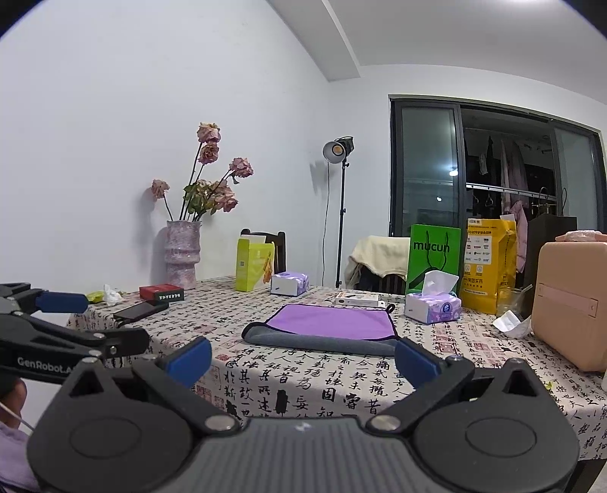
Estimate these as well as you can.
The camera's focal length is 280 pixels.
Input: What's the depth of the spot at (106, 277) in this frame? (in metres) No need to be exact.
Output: 0.73 metres
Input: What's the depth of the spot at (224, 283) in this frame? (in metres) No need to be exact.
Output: 1.11 metres
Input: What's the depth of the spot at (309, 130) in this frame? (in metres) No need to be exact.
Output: 2.05 metres
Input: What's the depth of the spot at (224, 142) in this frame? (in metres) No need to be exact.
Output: 1.19 metres
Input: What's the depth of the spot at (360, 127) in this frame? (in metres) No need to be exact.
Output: 2.30 metres
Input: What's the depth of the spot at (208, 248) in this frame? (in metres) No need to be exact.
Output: 1.19 metres
